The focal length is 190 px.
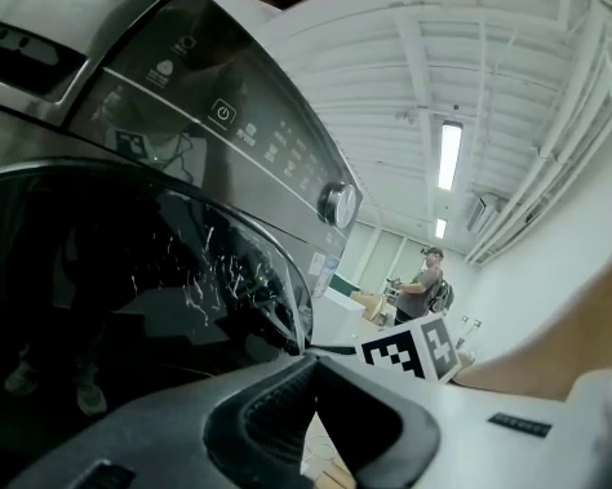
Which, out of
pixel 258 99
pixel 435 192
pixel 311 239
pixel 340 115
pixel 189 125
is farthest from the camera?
pixel 435 192

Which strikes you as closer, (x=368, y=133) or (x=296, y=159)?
(x=296, y=159)

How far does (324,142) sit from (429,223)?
16.012 feet

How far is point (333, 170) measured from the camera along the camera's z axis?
0.851 feet

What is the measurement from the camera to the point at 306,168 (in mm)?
213

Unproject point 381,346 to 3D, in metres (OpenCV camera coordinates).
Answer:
(0.072, 0.096, 0.162)

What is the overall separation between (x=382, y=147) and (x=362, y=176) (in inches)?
46.50

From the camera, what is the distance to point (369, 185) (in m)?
4.178

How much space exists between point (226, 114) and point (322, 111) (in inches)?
122.56

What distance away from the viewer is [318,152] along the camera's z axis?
221 mm

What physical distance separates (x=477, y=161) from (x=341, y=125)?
1941mm

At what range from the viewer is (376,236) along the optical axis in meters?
5.330

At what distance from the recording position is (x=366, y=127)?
8.164 feet

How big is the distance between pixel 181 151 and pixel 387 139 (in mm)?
3063

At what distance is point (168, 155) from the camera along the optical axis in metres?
0.110

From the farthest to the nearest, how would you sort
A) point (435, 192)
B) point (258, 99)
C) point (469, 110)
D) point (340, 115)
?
point (435, 192) > point (340, 115) > point (469, 110) > point (258, 99)

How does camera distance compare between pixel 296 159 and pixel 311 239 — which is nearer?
pixel 296 159

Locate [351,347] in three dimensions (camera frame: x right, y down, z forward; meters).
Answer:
(0.047, 0.105, 0.179)

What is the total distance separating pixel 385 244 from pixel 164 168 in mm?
5634

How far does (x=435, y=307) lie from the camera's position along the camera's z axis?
212.5 cm

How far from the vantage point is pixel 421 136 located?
81.94 inches

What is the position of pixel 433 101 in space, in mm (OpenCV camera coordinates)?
(1265, -1492, 1539)

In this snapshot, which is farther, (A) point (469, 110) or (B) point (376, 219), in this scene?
(B) point (376, 219)
